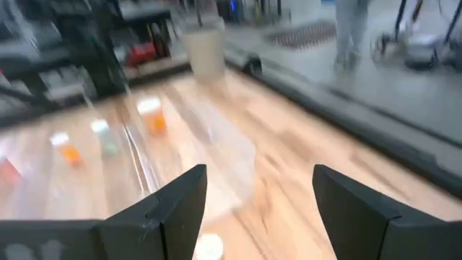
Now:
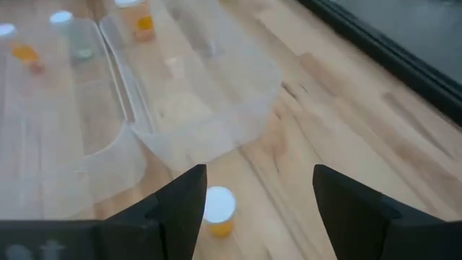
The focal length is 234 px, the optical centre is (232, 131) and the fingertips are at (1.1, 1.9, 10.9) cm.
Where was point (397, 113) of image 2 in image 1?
[362, 168]
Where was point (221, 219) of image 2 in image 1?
[211, 258]
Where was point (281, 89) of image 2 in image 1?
[266, 162]
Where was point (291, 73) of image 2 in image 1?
[273, 148]
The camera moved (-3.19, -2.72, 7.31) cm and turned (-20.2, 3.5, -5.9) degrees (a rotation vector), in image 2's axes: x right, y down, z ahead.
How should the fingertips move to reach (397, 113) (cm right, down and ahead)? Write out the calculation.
Same point in image 1: (362, 168)
Lens distortion: small
With the camera's turn undone = (362, 168) rotated by (20.2, -3.5, 5.9) degrees = (343, 97)
Disparity in x = 343 - 397 = -54 px
Pixels from centre = 343 - 232 = 111 px
Depth = (focal length * move right - pixels from centre * move ahead) / disparity = (234 * (-3.19) - 111 * 7.31) / (-54) = (-746.46 - 811.41) / (-54) = -1557.87 / (-54) = 28.8 cm
Right of the camera ≈ 20.6 cm
Down from the camera ≈ -2.3 cm
Offset = (right, down, depth) - fingertips = (20.6, -2.3, 28.8) - (1.1, 1.9, 10.9) = (19.5, -4.2, 17.9) cm
Would the fingertips close on that exact spot? no
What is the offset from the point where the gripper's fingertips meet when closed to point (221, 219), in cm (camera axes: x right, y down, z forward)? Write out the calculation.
Same point in image 1: (211, 258)
Lens distortion: small
With the camera's turn undone = (211, 258) rotated by (20.2, -3.5, 5.9) degrees = (192, 163)
Disparity in y = 163 - 219 = -56 px
Pixels from centre = 163 - 131 = 32 px
Depth = (focal length * move down - pixels from centre * move ahead) / disparity = (234 * (-2.72) - 32 * 7.31) / (-56) = (-636.48 - 233.92) / (-56) = -870.4 / (-56) = 15.5 cm
Right of the camera = (x - centre x) * depth / focal length = (221 - 232) * 15.5 / 234 = -0.7 cm
Down from the camera = (y - centre y) * depth / focal length = (219 - 131) * 15.5 / 234 = 5.8 cm
Offset = (right, down, depth) - fingertips = (-0.7, 5.8, 15.5) - (1.1, 1.9, 10.9) = (-1.8, 3.9, 4.6) cm
Would the fingertips close on that exact spot? no
